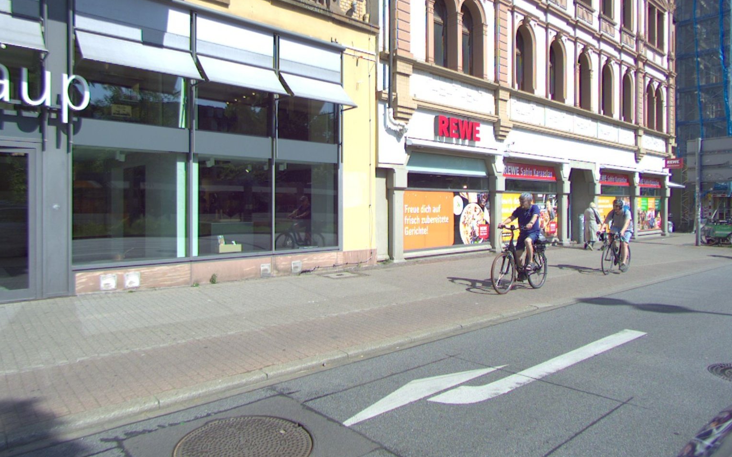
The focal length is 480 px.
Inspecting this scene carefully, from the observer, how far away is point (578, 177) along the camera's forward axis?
2115cm

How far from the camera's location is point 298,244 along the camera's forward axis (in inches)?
472

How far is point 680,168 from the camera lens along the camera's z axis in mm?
31957

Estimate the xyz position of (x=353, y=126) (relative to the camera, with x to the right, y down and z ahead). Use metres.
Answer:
(-0.30, -2.27, 10.93)

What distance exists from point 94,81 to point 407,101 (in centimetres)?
704

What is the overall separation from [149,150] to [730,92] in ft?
108

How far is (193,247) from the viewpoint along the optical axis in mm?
8375

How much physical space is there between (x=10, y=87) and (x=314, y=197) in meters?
6.43

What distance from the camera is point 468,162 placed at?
47.9 feet

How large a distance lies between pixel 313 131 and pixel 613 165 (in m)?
15.2

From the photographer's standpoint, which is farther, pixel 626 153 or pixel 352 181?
pixel 626 153

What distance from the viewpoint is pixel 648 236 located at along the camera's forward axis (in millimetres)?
24778

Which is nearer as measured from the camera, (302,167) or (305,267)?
(305,267)

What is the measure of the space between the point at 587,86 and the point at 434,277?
1411cm

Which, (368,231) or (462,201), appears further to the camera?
(462,201)

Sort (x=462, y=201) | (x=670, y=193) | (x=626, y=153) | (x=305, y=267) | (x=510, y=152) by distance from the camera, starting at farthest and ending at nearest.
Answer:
(x=670, y=193) → (x=626, y=153) → (x=510, y=152) → (x=462, y=201) → (x=305, y=267)

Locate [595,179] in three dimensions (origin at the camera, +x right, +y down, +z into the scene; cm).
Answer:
(946, -198, 2068)

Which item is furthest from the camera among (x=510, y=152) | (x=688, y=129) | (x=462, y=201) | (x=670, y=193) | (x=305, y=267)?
(x=688, y=129)

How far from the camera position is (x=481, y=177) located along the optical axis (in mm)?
15694

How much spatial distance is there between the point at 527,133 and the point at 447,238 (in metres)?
5.24

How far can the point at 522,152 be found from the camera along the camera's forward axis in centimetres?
1591

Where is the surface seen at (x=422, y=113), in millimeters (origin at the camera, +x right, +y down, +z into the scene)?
(1462, -2939, 12662)

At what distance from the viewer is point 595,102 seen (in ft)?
65.7
